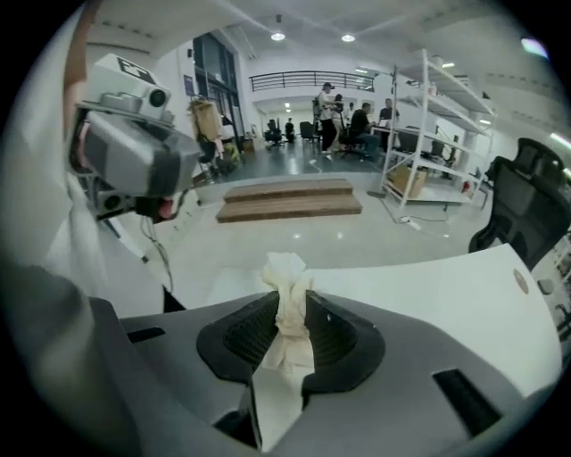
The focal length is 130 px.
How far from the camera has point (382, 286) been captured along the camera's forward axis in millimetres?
119

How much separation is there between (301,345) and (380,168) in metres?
2.865

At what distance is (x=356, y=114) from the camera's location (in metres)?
2.202

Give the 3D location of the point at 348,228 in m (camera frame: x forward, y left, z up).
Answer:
(1.363, -0.596, -0.001)

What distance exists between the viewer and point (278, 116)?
385.5cm

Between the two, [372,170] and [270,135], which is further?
[270,135]

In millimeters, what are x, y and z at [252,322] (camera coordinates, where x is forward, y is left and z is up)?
(72, 25, -59)

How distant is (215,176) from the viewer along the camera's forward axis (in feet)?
7.116

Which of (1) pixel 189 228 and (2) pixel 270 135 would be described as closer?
(1) pixel 189 228

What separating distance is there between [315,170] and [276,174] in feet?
2.035

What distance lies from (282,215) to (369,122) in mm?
2846

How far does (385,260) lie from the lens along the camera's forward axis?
1.012 meters

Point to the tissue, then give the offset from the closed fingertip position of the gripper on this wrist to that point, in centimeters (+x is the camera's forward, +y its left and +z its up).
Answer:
(283, 272), offset (1.7, 0.1, 1.1)

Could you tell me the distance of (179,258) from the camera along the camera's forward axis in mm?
1212

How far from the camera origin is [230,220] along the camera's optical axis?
1.588m

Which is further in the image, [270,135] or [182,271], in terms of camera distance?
[270,135]

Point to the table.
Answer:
(428, 286)

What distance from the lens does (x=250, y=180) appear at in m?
1.947

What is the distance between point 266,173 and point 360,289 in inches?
87.58
